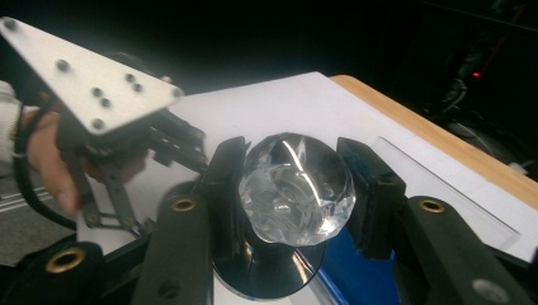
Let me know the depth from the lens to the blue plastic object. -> 24.7 centimetres.
